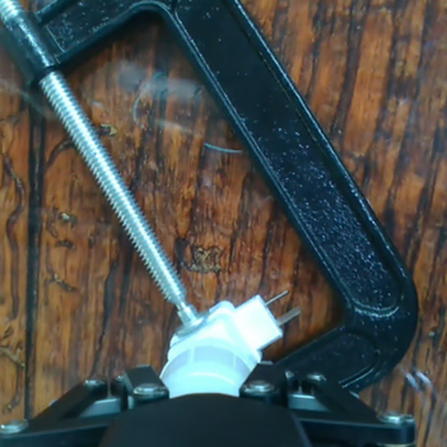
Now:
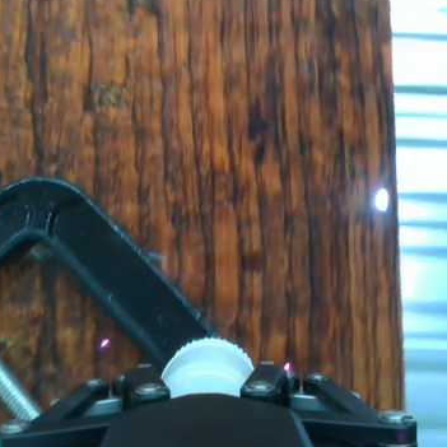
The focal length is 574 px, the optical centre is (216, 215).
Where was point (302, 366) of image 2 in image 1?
[434, 219]
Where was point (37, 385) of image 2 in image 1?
[136, 181]
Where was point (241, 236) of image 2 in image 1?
[394, 53]
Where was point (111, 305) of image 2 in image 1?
[227, 105]
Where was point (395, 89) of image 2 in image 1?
out of view
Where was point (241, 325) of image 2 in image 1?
[372, 158]
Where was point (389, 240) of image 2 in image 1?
out of view
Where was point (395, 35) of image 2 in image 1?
out of view
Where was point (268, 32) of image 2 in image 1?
out of view
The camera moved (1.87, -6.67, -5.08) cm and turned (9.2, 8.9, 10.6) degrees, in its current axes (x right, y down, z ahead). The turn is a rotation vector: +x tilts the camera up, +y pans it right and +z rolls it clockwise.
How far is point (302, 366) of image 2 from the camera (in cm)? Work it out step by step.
In image 1: (434, 219)
Lens distortion: small
With the camera's turn undone = (434, 219) rotated by (-9.2, -8.9, -10.6) degrees = (344, 278)
Shift in y = 278 − 366 = -88 px
Pixels from centre = 278 − 215 = 63 px
Depth = (focal length × move down − pixels from centre × move ahead) / shift = (574 × (-6.67) − 63 × (-5.08)) / (-88) = (-3828.58 − (-320.04)) / (-88) = -3508.54 / (-88) = 39.9 cm
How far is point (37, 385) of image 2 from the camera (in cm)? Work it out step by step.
In image 1: (136, 181)
Lens distortion: small
With the camera's turn undone = (136, 181) rotated by (-9.2, -8.9, -10.6) degrees = (45, 298)
Shift in y = 298 − 385 = -87 px
Pixels from centre = 298 − 215 = 83 px
Depth = (focal length × move down − pixels from centre × move ahead) / shift = (574 × (-6.67) − 83 × (-5.08)) / (-87) = (-3828.58 − (-421.64)) / (-87) = -3406.94 / (-87) = 39.2 cm
